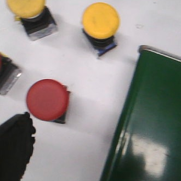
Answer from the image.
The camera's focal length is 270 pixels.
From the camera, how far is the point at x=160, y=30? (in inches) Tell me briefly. Measured from the camera, the point at x=160, y=30 is 13.1 inches away.
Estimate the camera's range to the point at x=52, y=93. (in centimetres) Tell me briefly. From the viewpoint of this photo, the point at x=52, y=93 is 25.0 centimetres away.
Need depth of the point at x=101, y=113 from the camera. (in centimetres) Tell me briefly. The depth of the point at x=101, y=113 is 31.9 centimetres.
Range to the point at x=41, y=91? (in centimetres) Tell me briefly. The point at x=41, y=91 has a depth from the camera of 25.0 centimetres.
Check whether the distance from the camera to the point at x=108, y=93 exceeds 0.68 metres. No.
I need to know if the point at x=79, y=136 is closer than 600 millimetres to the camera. Yes.
